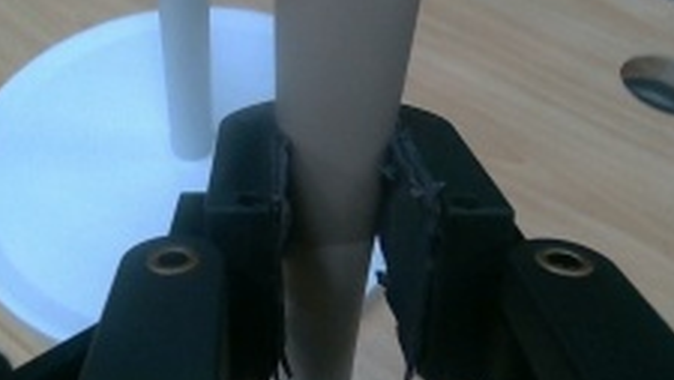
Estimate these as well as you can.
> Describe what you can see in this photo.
A black two-fingered gripper is closed around a pale, rod-like object in the middle of the view. Behind it, a round white disc with a pale upright post lies on a light wood-grain surface. There is also a dark round hole in the surface near the right edge.
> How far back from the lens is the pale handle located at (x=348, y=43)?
3.0 inches
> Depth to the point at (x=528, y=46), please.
14.9 inches
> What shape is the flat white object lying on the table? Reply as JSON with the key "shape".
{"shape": "round"}
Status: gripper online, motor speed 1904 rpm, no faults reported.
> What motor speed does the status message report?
The reported motor speed is 1904 rpm.
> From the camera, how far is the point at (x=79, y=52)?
12.9 inches
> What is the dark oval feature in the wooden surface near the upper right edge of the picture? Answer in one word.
Hole
